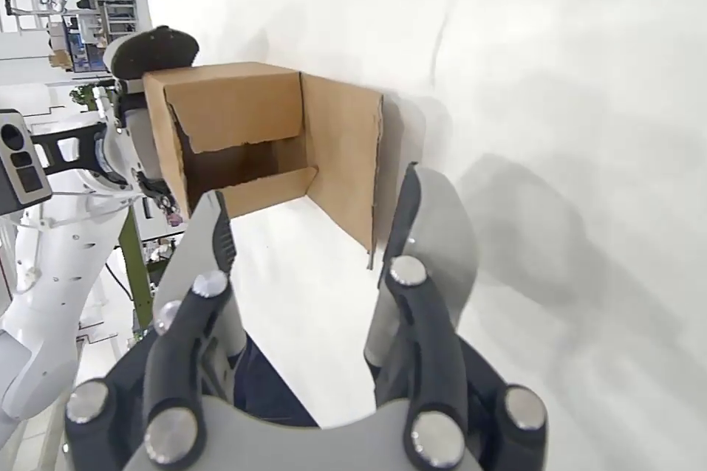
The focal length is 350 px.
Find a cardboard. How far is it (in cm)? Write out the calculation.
Location: (266, 136)
Endpoints: (249, 212), (278, 67)
Apparent size = sqrt((278 - 249)^2 + (212 - 67)^2) = 148 px
True size: about 8.4 cm
Distance = focal length * true size / apparent size = 350 * 8.4 / 148 = 19.9 cm
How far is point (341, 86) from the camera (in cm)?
16.6
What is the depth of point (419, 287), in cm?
8.2
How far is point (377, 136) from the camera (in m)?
0.15
